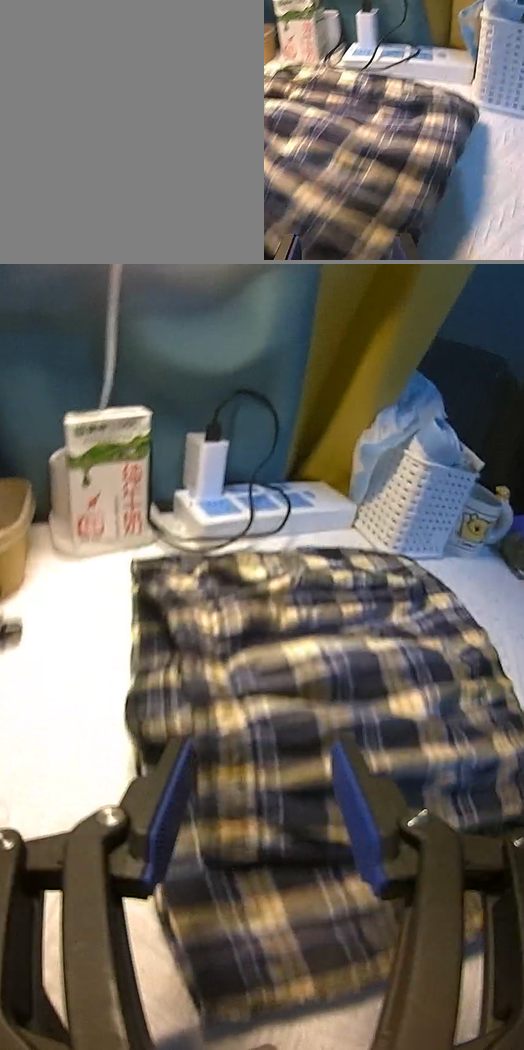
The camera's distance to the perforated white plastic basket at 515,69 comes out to 289mm.
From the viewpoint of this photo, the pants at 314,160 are 185mm away.
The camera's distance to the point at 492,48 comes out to 285mm.
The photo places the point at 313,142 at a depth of 198mm.
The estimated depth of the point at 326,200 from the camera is 162mm.
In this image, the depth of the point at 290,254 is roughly 90mm.
